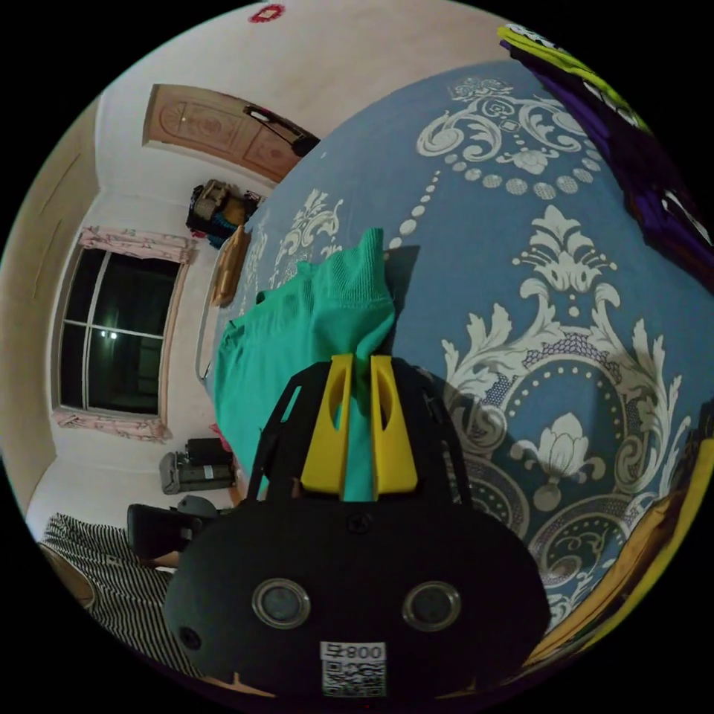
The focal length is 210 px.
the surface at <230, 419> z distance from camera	23 inches
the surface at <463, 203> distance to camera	7 inches
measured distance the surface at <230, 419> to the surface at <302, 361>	18 inches
